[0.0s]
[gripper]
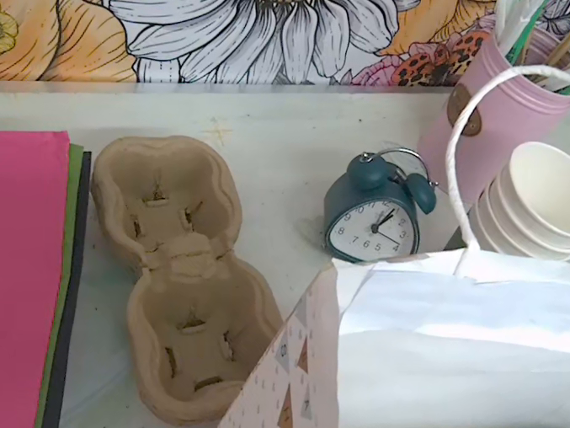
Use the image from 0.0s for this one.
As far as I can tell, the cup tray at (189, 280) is 40.8 cm from the camera.
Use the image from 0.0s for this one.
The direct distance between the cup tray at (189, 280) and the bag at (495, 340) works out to 22.6 cm.
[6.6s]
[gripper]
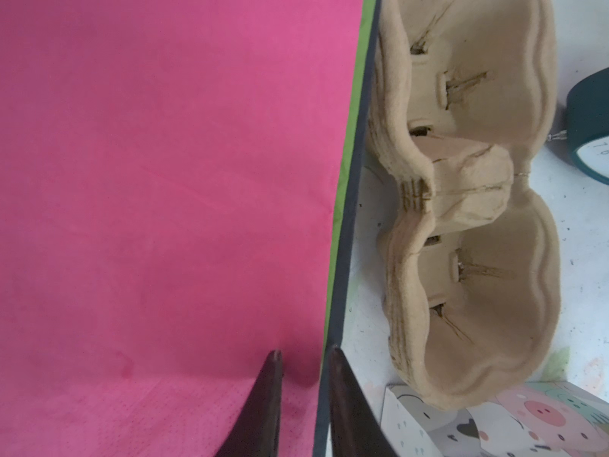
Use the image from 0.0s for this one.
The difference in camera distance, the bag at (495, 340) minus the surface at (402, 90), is -48.5 cm.
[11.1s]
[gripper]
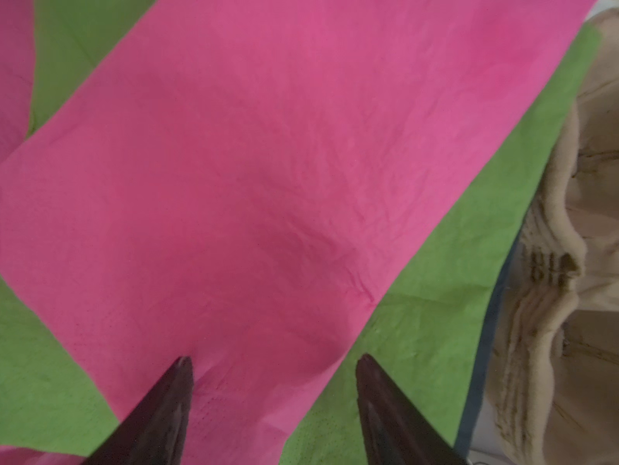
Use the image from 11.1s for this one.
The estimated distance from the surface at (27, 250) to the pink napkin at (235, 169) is 8.1 cm.
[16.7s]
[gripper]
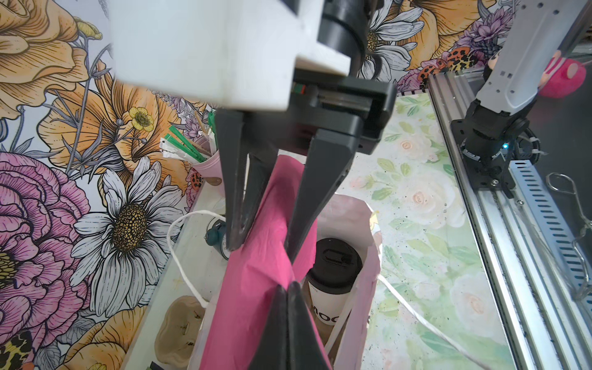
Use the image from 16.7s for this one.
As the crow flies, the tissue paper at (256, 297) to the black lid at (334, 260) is 23.5 cm.
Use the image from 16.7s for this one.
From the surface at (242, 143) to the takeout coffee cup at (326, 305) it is 29.2 cm.
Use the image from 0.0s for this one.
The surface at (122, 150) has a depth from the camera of 44.8 cm.
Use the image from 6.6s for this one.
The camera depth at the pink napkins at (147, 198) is 8.4 cm.
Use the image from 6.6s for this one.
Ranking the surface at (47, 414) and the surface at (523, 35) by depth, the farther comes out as the surface at (523, 35).
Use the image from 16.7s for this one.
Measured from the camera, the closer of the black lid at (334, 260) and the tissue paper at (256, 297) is the tissue paper.
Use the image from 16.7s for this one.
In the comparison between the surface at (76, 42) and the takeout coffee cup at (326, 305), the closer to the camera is the takeout coffee cup at (326, 305).
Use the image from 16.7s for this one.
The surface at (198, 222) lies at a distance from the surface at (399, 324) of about 54.0 cm.
